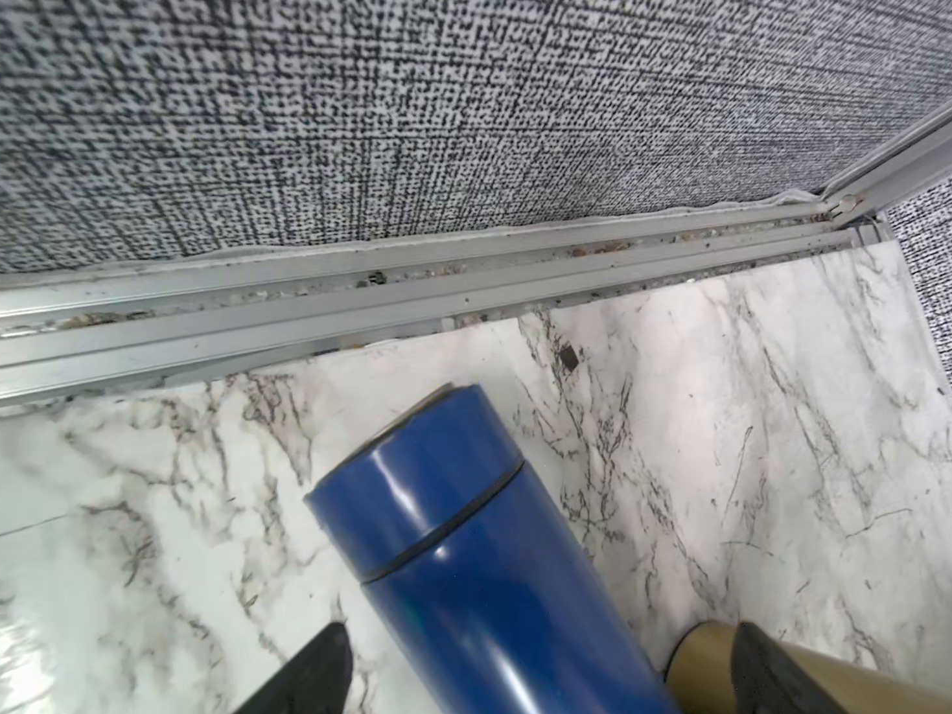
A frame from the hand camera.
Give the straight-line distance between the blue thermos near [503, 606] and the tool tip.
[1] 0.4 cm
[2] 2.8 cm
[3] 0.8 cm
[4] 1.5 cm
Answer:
[2]
